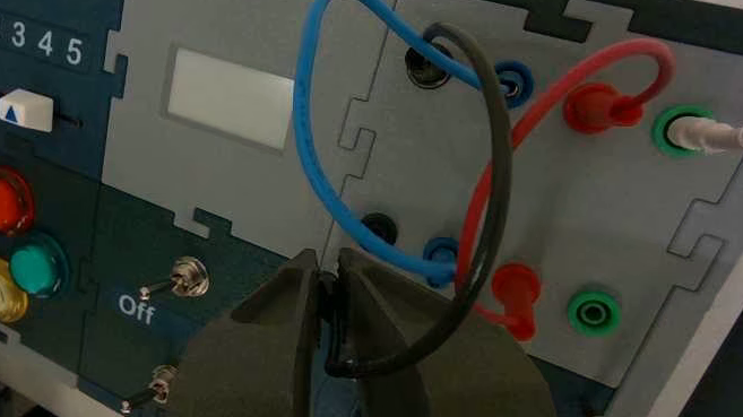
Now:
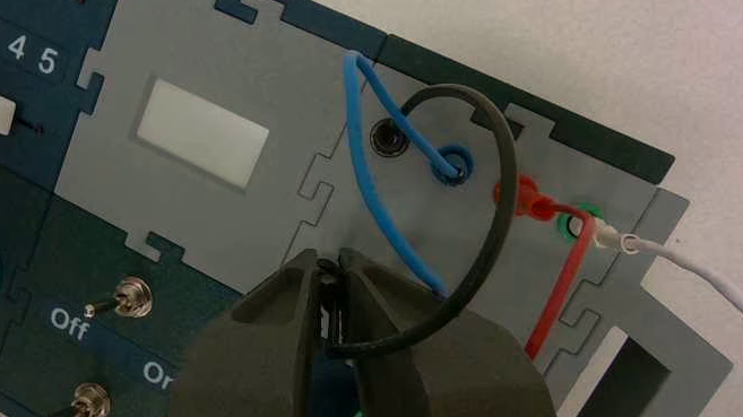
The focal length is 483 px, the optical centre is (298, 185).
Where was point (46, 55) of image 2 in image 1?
[72, 46]
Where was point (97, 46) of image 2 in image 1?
[116, 27]
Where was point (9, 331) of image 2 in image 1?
[85, 321]
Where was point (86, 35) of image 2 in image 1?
[104, 18]
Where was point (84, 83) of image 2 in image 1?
[110, 67]
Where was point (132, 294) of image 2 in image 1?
[188, 274]
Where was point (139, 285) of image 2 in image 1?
[193, 263]
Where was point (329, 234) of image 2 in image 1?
[378, 185]
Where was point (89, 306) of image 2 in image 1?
[144, 289]
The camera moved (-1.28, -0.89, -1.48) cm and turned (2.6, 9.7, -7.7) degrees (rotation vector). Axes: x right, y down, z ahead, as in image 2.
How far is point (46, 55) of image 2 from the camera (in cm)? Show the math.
In image 1: (72, 46)
Lens distortion: small
Corrected for the turn = (72, 46) rotated by (-2.6, -9.7, 7.7) degrees = (-11, 20)
Disparity in x = -11 - 46 = -57 px
Pixels from centre = -11 - 298 = -309 px
Depth = (focal length × move right - pixels from centre × move ahead) / disparity = (483 × (-1.28) - (-309) × (-1.48)) / (-57) = (-618.24 - 457.32) / (-57) = -1075.56 / (-57) = 18.9 cm
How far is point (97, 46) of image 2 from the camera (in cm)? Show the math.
In image 1: (116, 27)
Lens distortion: small
Corrected for the turn = (116, 27) rotated by (-2.6, -9.7, 7.7) degrees = (43, 10)
Disparity in x = 43 - 97 = -54 px
Pixels from centre = 43 - 298 = -255 px
Depth = (focal length × move right - pixels from centre × move ahead) / disparity = (483 × (-1.28) - (-255) × (-1.48)) / (-54) = (-618.24 - 377.4) / (-54) = -995.64 / (-54) = 18.4 cm
